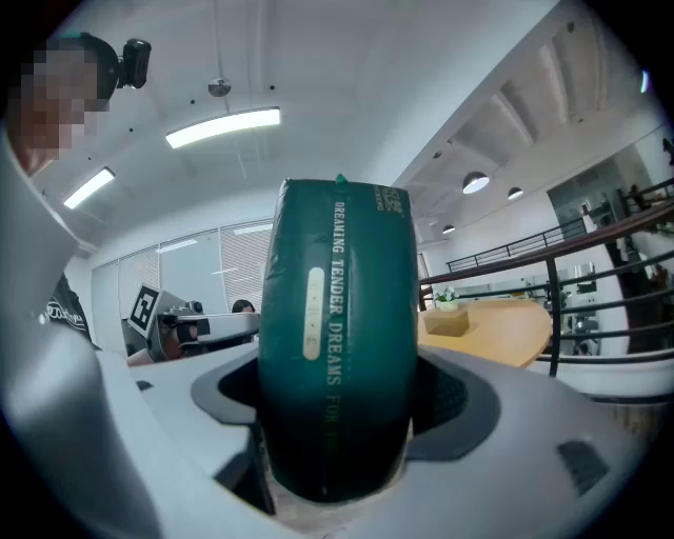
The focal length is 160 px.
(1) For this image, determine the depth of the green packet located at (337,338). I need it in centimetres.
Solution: Around 6.7 centimetres
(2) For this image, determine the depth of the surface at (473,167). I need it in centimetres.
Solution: Around 267.4 centimetres
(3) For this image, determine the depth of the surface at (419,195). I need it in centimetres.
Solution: Around 373.4 centimetres
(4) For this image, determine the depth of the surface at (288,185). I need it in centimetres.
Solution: Around 9.1 centimetres
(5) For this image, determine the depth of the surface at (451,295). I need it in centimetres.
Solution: Around 79.8 centimetres
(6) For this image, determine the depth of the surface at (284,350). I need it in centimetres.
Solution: Around 6.6 centimetres
